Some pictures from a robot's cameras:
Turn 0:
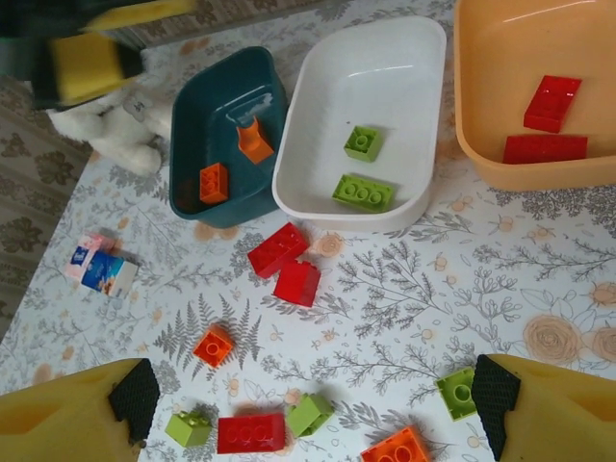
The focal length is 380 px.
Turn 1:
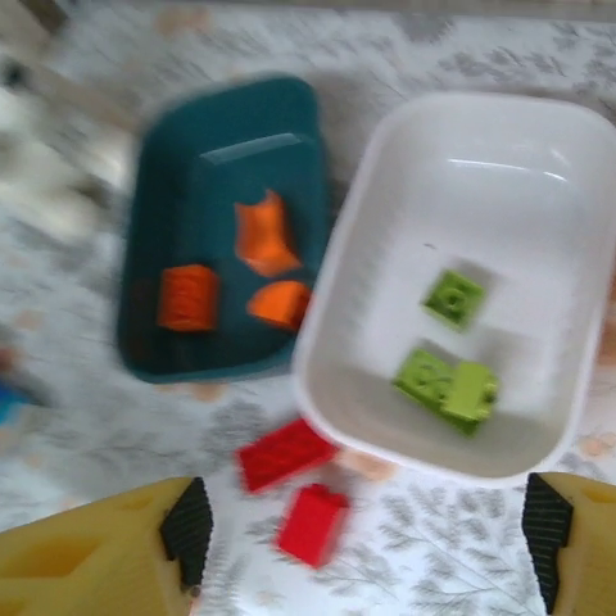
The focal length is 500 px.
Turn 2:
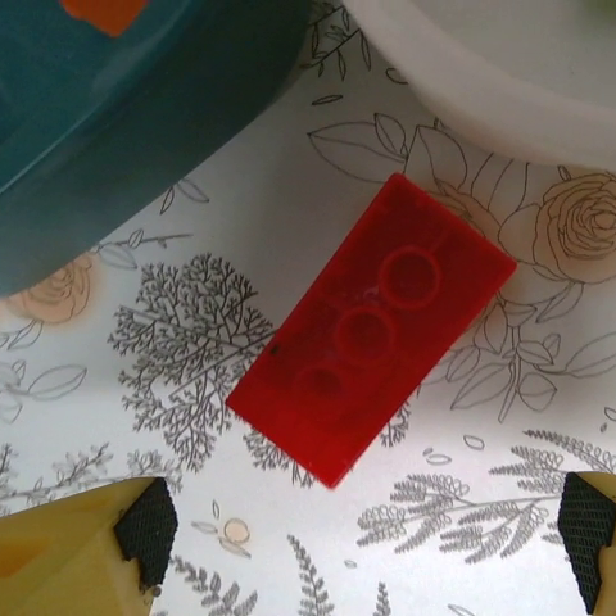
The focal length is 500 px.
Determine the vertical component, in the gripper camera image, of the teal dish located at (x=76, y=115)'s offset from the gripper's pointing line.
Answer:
up: 6.7 cm
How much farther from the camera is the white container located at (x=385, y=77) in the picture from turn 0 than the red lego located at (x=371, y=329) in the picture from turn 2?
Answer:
35.9 cm
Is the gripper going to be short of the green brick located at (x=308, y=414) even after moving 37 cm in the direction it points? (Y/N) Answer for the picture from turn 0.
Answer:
N
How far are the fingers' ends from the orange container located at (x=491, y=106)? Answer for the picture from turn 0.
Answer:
39.0 cm
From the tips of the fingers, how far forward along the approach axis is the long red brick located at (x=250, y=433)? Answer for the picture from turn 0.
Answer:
16.9 cm
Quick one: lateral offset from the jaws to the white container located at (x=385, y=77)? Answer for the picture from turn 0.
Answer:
right: 9.5 cm
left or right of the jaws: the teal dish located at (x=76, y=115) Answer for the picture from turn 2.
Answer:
left
